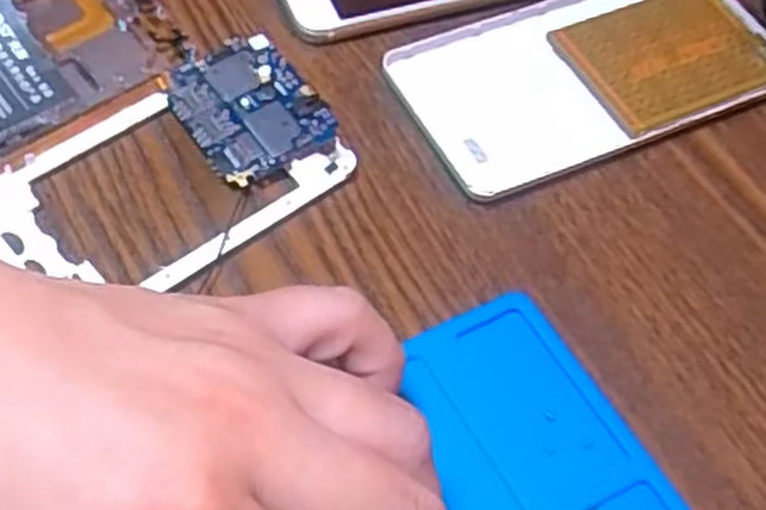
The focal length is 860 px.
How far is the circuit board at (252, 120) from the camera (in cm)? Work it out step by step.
Edges: (208, 53), (290, 166)
Actual span ≈ 4.9 cm
Span in the image = √((290 - 208)² + (166 - 53)²) = 140 px
Distance = focal length × actual span / span in the image = 860 × 4.9 / 140 = 30.1 cm
